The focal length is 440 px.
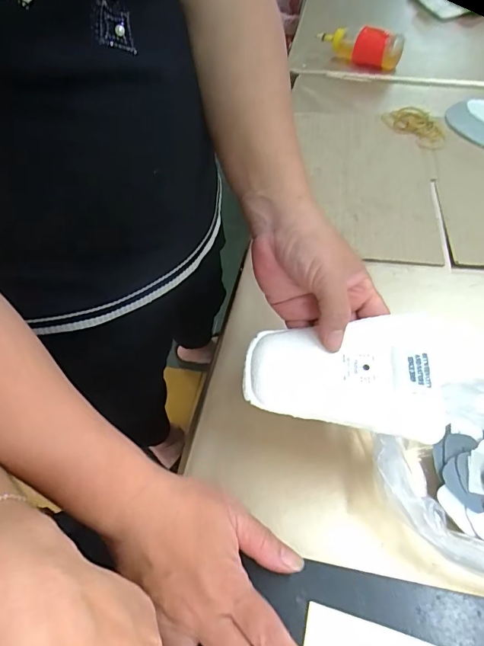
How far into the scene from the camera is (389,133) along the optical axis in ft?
2.051

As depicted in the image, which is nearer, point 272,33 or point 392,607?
point 392,607

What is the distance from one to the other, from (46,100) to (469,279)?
0.427 m

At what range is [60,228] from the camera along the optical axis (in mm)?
320

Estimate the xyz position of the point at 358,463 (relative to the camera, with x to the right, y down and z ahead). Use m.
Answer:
(0.097, 0.118, 0.366)

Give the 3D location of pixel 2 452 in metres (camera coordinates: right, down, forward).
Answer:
(-0.135, 0.073, 0.246)

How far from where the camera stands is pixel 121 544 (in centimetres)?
26.7

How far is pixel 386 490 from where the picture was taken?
0.308 meters

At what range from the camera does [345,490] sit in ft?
1.153

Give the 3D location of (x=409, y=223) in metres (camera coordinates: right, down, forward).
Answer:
(0.199, -0.118, 0.516)

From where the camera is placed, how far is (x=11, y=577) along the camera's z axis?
0.178 meters

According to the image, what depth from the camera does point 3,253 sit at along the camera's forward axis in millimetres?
324

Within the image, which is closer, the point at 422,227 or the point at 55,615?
the point at 55,615

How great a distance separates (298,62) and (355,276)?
1.879 feet

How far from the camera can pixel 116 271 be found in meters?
0.369

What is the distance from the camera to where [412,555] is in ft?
1.058

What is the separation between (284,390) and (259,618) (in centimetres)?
13.8

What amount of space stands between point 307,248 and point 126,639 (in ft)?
0.799

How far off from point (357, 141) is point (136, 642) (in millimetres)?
618

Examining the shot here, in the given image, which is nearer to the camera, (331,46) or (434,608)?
(434,608)

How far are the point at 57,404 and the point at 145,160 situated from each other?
178 mm

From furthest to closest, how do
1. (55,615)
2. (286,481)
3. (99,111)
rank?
1. (286,481)
2. (99,111)
3. (55,615)

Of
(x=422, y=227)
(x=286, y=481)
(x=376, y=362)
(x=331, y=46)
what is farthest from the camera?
(x=331, y=46)
